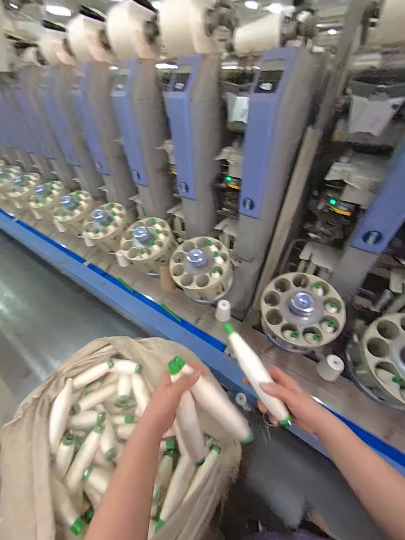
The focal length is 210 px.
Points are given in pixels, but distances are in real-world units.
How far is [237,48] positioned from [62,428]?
4.227 feet

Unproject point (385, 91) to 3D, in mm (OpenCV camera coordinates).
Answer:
(514, -502, 594)

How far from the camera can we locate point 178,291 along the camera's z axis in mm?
1446

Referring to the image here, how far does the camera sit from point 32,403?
0.495 m

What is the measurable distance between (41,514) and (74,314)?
1634mm

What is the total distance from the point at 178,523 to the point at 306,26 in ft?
4.454

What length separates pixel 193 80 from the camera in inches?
29.06

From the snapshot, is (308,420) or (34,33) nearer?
(308,420)

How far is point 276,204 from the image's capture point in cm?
101.3

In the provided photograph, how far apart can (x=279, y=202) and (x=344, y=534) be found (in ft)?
4.588

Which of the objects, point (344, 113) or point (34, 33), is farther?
point (34, 33)

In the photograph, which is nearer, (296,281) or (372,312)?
(296,281)

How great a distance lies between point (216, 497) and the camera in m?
0.463

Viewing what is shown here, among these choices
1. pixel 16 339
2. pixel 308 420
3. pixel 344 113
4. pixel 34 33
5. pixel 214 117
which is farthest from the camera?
pixel 16 339

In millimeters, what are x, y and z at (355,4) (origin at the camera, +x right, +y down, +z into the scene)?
(499, -866, 689)

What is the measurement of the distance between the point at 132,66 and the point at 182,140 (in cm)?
36.2

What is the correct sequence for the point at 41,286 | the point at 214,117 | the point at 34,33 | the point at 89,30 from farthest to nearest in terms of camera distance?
the point at 41,286
the point at 34,33
the point at 89,30
the point at 214,117

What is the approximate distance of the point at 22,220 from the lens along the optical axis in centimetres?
210.8

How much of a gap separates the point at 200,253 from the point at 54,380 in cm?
58.7

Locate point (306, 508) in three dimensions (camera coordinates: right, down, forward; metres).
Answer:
(0.457, 1.052, 0.932)

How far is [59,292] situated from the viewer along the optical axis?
1.832 meters

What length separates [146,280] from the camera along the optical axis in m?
1.557

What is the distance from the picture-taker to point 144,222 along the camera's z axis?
1.050 meters
